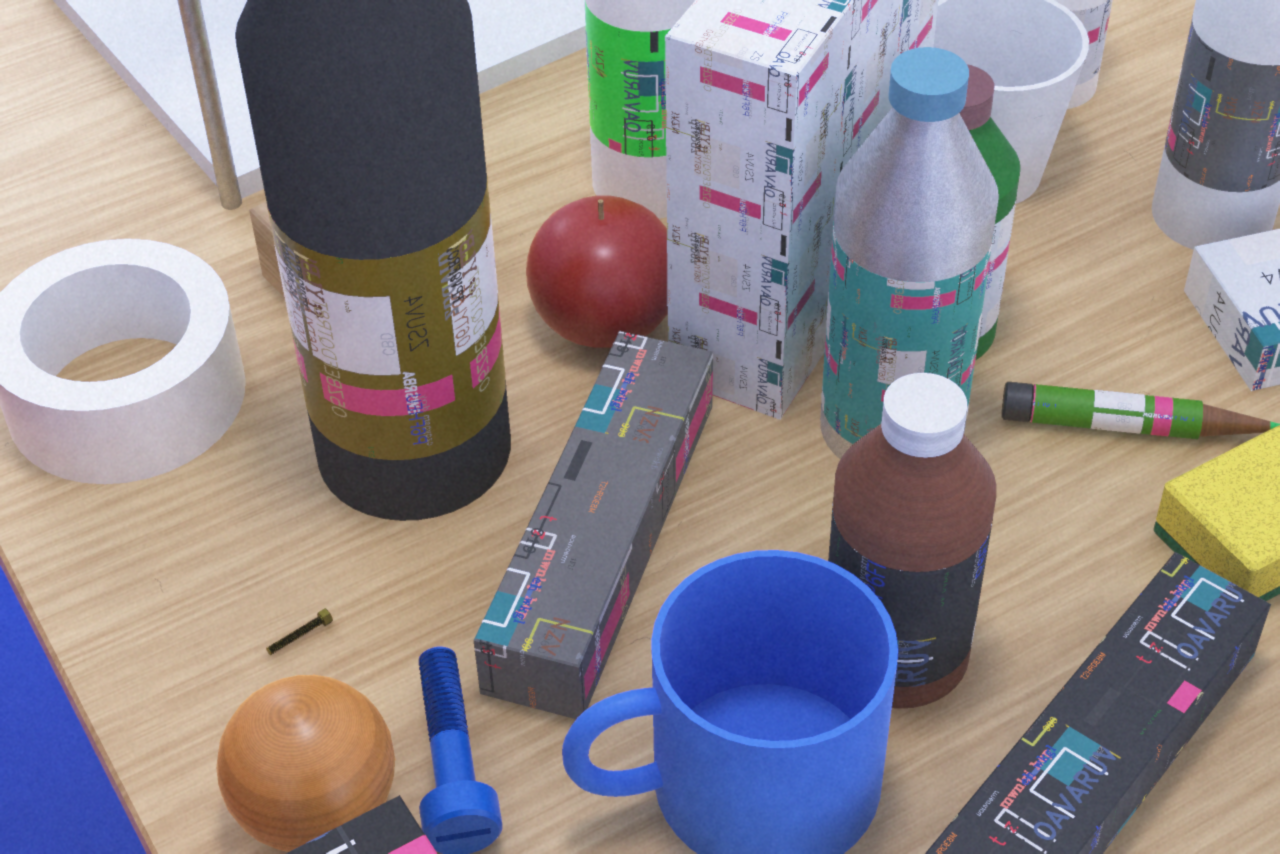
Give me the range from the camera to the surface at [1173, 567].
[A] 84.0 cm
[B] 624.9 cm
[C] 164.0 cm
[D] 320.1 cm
[A] 84.0 cm
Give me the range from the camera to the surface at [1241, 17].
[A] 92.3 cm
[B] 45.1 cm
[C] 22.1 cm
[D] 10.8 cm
[A] 92.3 cm
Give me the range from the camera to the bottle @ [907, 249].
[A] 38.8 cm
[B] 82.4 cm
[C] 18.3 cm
[B] 82.4 cm
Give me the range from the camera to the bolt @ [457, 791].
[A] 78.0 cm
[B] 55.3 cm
[A] 78.0 cm
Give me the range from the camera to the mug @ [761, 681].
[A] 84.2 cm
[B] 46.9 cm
[A] 84.2 cm
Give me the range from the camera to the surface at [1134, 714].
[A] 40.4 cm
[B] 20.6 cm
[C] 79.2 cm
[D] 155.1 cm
[C] 79.2 cm
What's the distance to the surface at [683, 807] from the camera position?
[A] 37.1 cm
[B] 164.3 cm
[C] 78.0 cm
[C] 78.0 cm
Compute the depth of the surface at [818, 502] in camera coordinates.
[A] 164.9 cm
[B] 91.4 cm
[B] 91.4 cm
